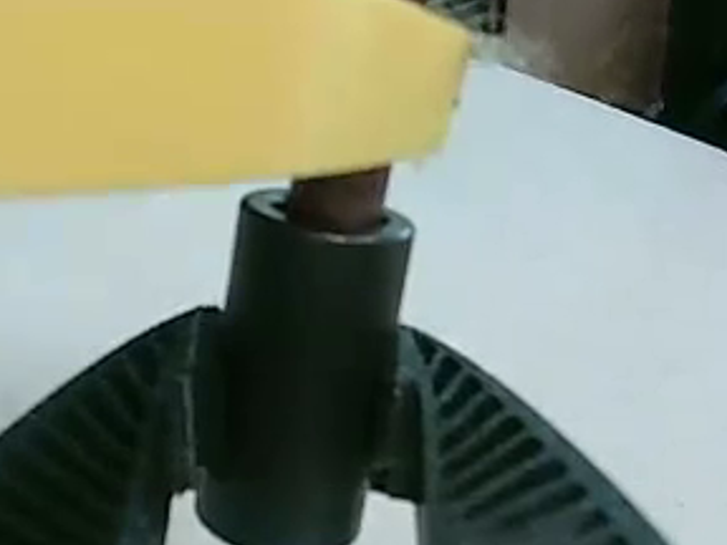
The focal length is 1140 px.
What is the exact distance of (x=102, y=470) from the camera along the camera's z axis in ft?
0.344

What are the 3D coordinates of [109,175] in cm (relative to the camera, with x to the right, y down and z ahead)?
(-1.8, -0.7, 8.0)

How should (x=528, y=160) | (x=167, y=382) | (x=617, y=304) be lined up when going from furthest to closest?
1. (x=528, y=160)
2. (x=617, y=304)
3. (x=167, y=382)

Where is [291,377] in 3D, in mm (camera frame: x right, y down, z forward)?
(-8, 12, 130)

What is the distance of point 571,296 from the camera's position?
1.275 ft

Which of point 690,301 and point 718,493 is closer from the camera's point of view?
point 718,493

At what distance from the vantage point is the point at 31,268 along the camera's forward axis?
1.217 ft

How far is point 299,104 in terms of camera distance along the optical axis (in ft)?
0.318

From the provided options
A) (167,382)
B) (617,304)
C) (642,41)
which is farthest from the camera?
(642,41)

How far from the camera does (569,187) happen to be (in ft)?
1.495

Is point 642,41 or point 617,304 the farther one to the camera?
point 642,41

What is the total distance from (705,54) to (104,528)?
69.09 inches

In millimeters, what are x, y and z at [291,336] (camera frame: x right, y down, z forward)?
(-8, 7, 129)

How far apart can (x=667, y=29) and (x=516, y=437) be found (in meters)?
1.582

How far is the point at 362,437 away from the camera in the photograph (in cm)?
13.6

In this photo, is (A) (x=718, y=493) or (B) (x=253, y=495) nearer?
(B) (x=253, y=495)

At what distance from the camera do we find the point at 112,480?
0.104m

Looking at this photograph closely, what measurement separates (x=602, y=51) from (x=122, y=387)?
1.402 metres

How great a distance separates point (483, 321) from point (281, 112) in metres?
0.282

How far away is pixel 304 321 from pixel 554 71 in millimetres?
1278

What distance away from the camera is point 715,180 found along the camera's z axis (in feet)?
1.550

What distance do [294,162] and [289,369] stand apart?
0.123 ft

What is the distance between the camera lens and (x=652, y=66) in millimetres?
1599
